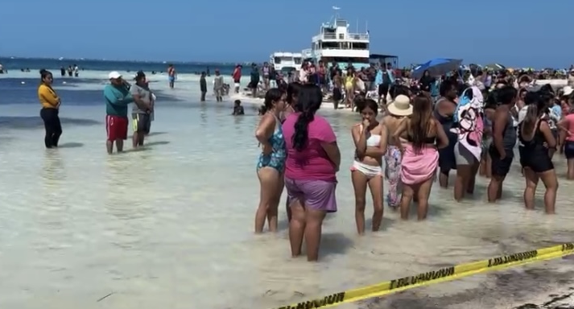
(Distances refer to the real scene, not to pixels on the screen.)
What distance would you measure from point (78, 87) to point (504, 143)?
41397 millimetres

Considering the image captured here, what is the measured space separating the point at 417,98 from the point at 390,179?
115 centimetres

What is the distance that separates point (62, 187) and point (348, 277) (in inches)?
215

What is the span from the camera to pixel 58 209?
7.90 meters

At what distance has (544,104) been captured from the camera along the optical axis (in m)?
6.90

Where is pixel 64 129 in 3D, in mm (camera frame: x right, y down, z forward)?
(-5746, -617, 17158)

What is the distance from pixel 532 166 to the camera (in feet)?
23.2

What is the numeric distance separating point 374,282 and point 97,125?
14623 millimetres

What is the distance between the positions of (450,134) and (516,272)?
3.12 metres

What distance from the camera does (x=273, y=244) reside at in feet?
20.5

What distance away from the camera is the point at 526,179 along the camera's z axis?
745 cm

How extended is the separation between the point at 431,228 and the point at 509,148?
174 centimetres

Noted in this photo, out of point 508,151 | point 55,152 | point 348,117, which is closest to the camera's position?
point 508,151

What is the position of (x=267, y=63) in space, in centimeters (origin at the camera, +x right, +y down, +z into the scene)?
(-143, -697, 5004)

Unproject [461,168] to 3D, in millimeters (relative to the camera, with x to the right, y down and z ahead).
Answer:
(2234, 177, 7991)

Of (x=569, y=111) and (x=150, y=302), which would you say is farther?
(x=569, y=111)

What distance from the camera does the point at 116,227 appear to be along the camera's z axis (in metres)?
7.07

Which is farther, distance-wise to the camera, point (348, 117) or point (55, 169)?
point (348, 117)

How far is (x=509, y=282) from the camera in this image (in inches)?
196

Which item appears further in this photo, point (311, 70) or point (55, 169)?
point (311, 70)

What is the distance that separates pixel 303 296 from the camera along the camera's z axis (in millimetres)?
4842

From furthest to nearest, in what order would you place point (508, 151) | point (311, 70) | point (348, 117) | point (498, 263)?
point (311, 70)
point (348, 117)
point (508, 151)
point (498, 263)

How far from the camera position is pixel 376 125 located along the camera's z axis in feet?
20.3
